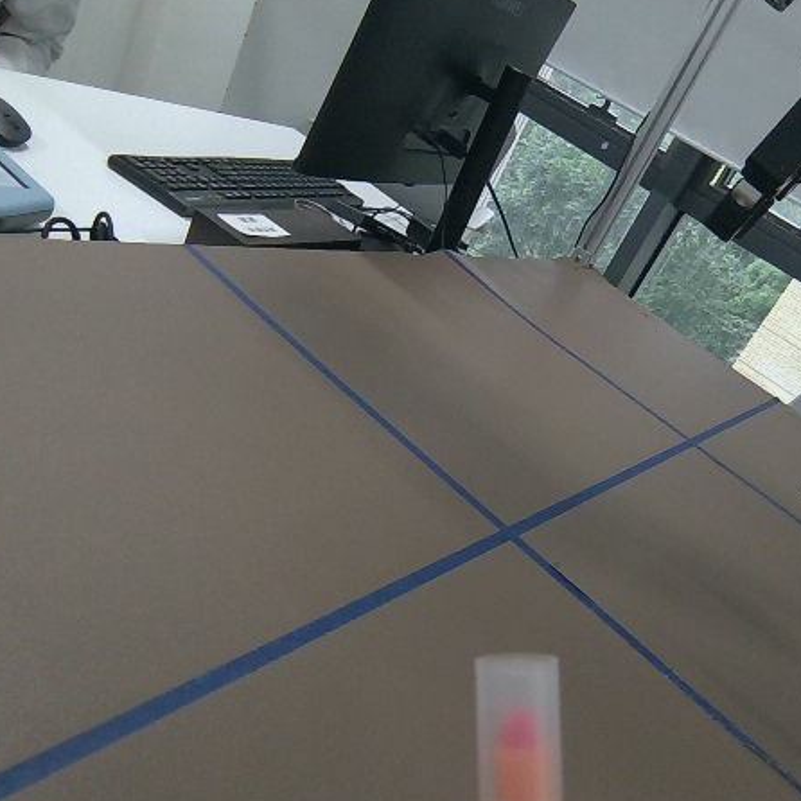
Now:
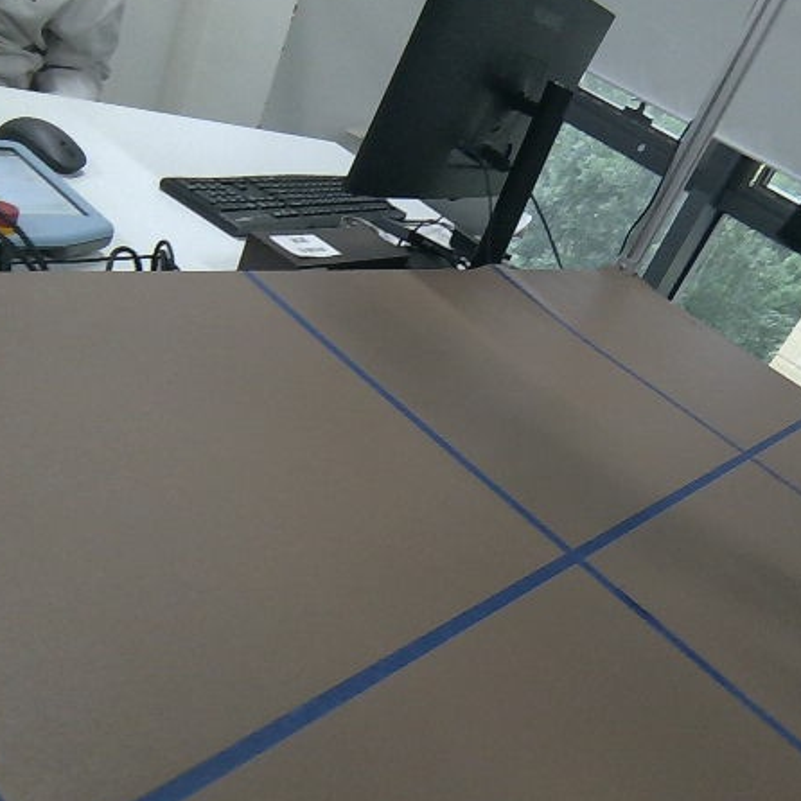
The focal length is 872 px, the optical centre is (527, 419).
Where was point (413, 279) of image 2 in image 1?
[364, 262]
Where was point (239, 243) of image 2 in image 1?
[186, 221]
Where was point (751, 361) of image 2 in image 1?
[705, 356]
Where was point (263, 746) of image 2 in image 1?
[170, 708]
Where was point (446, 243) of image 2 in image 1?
[402, 230]
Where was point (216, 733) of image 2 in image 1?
[121, 695]
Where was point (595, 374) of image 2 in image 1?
[542, 359]
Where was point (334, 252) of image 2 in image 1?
[284, 233]
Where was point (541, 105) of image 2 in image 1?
[498, 90]
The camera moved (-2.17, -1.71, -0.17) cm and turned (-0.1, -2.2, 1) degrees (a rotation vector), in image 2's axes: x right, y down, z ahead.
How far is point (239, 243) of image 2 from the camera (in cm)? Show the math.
Same point in image 1: (186, 221)
Lens distortion: small
Without the rotation = (186, 221) rotated by (0.1, 2.2, -1) degrees = (221, 228)
Shift in x = 221 - 239 = -18 px
Pixels from centre = 221 - 527 = -306 px
Depth = (focal length * move right - pixels from centre * move ahead) / shift = (872 * (-2.17) - (-306) * (-0.17)) / (-18) = (-1892.24 - 52.02) / (-18) = -1944.26 / (-18) = 108.0 cm
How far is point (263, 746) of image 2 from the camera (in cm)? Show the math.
Same point in image 1: (170, 708)
Lens distortion: small
Without the rotation = (170, 708) rotated by (0.1, 2.2, -1) degrees = (214, 708)
Shift in x = 214 - 263 = -49 px
Pixels from centre = 214 - 527 = -313 px
Depth = (focal length * move right - pixels from centre * move ahead) / shift = (872 * (-2.17) - (-313) * (-0.17)) / (-49) = (-1892.24 - 53.21) / (-49) = -1945.45 / (-49) = 39.7 cm
